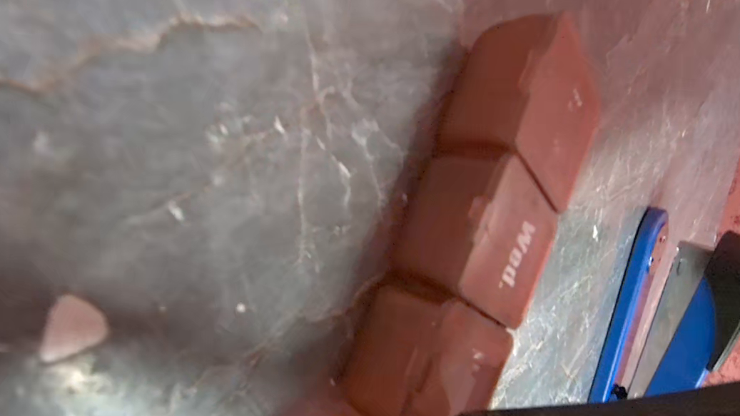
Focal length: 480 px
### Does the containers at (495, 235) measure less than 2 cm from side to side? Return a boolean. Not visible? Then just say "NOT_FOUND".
False

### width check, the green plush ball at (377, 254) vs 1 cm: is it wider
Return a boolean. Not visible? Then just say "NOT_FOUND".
NOT_FOUND

